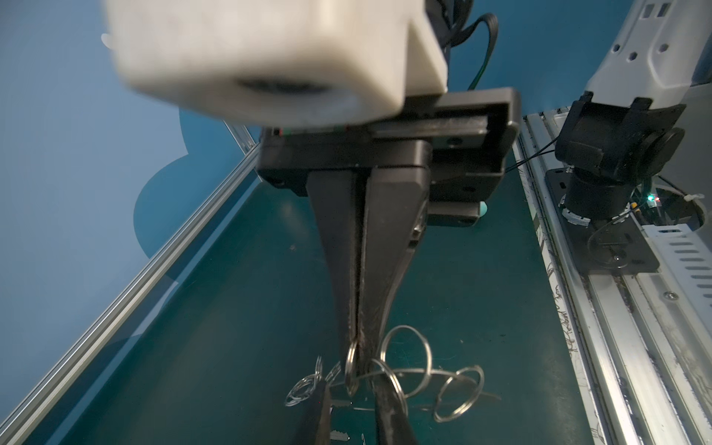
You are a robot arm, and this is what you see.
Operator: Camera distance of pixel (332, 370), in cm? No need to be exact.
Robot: Pixel (332, 370) sits about 33 cm away.
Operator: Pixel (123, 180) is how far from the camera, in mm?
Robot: 492 mm.
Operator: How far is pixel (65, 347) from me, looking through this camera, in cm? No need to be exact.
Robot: Maybe 42 cm.
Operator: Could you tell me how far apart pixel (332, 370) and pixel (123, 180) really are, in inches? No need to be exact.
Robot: Roughly 21 in in a straight line.
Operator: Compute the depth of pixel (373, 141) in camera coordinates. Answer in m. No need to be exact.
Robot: 0.09 m, roughly.
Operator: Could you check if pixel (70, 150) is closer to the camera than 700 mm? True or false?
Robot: True
